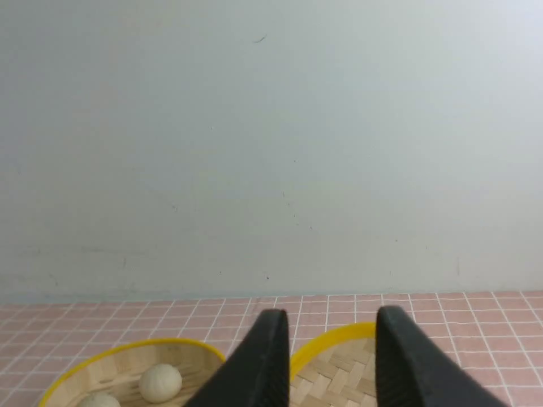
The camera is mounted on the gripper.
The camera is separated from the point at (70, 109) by 882 mm.
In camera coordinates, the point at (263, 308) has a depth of 905 mm.
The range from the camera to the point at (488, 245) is 841 mm.
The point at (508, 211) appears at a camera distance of 816 mm.
